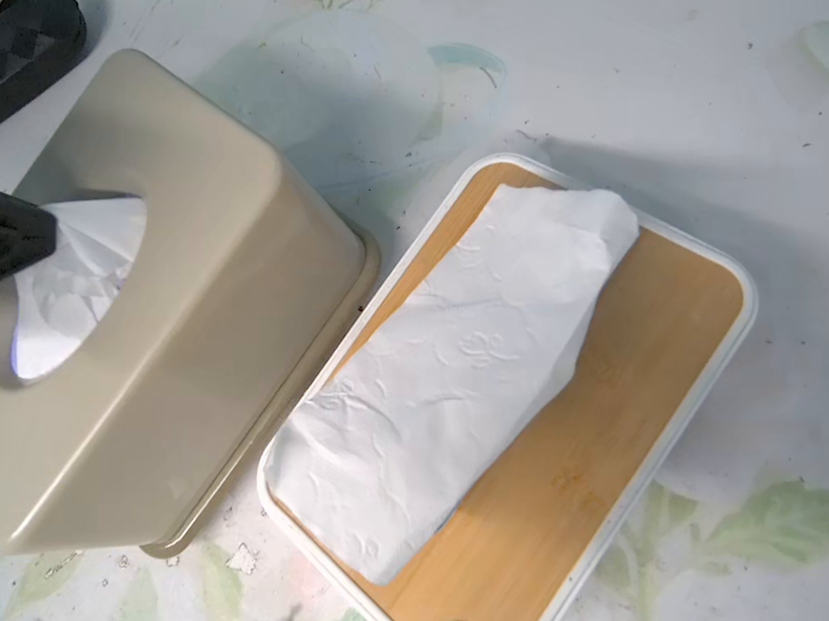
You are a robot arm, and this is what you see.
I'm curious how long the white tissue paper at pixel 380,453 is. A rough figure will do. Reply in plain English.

Somewhere around 14 centimeters.

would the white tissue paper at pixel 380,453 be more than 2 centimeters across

Yes.

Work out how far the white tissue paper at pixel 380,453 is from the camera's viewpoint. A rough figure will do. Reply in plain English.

It's roughly 17 centimeters from the lens.

